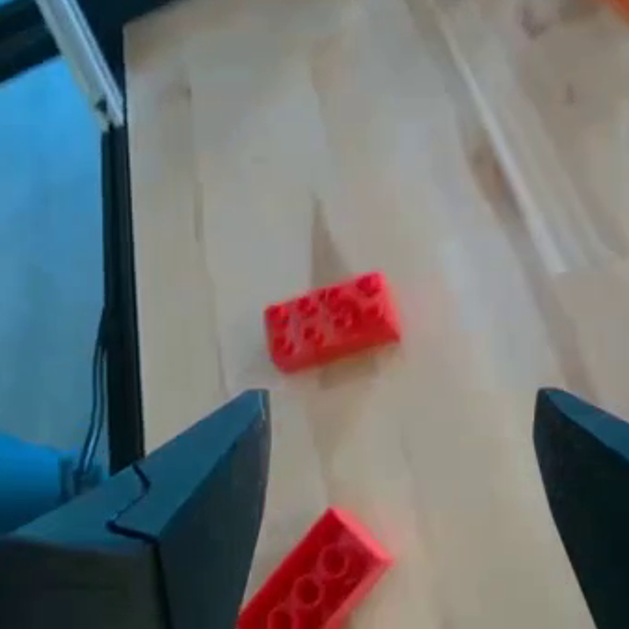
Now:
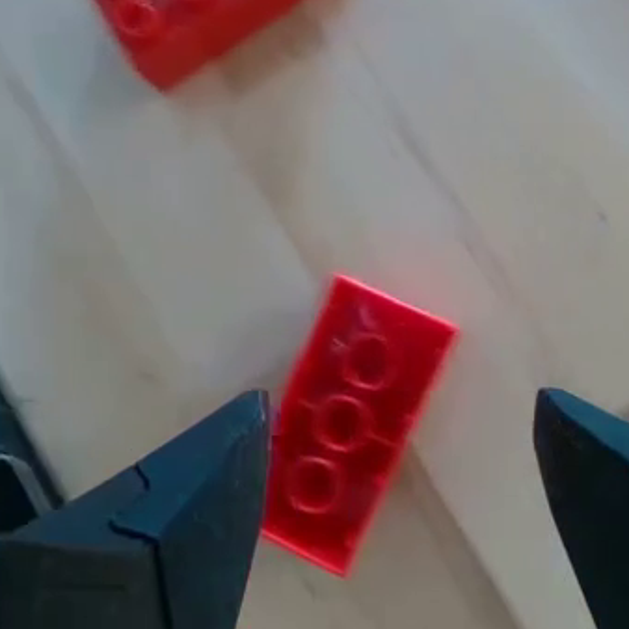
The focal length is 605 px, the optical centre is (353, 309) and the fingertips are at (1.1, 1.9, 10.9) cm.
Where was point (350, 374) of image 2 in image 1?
[319, 567]
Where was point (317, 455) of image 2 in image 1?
[287, 607]
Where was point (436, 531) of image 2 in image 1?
out of view
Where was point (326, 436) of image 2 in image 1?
[297, 597]
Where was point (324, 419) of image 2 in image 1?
[298, 588]
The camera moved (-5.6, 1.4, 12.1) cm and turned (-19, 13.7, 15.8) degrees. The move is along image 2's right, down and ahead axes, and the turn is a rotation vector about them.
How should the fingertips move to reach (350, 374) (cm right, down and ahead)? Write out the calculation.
Same point in image 1: (319, 567)
Lens distortion: small
With the camera's turn undone = (319, 567) rotated by (19, -13.7, -15.8) degrees = (221, 377)
Shift in x = 221 - 350 = -129 px
Pixels from centre = 221 - 353 = -132 px
Depth = (focal length × move right - pixels from centre × move ahead) / shift = (605 × (-5.6) - (-132) × 12.1) / (-129) = (-3388 - (-1597.2)) / (-129) = -1790.8 / (-129) = 13.9 cm
Right of the camera = (x - centre x) × depth / focal length = (350 - 353) × 13.9 / 605 = -0.1 cm
Down from the camera = (y - centre y) × depth / focal length = (374 - 309) × 13.9 / 605 = 1.5 cm
Offset = (right, down, depth) - fingertips = (-0.1, 1.5, 13.9) - (1.1, 1.9, 10.9) = (-1.2, -0.4, 3.0) cm
Between the fingers? no
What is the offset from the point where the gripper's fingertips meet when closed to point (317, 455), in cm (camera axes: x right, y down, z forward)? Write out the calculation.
Same point in image 1: (287, 607)
Lens distortion: small
With the camera's turn undone = (287, 607) rotated by (19, -13.7, -15.8) degrees = (203, 419)
Shift in x = 203 - 317 = -114 px
Pixels from centre = 203 - 353 = -150 px
Depth = (focal length × move right - pixels from centre × move ahead) / shift = (605 × (-5.6) - (-150) × 12.1) / (-114) = (-3388 - (-1815)) / (-114) = -1573 / (-114) = 13.8 cm
Right of the camera = (x - centre x) × depth / focal length = (317 - 353) × 13.8 / 605 = -0.8 cm
Down from the camera = (y - centre y) × depth / focal length = (455 - 309) × 13.8 / 605 = 3.3 cm
Offset = (right, down, depth) - fingertips = (-0.8, 3.3, 13.8) - (1.1, 1.9, 10.9) = (-1.9, 1.4, 2.9) cm
Between the fingers? no
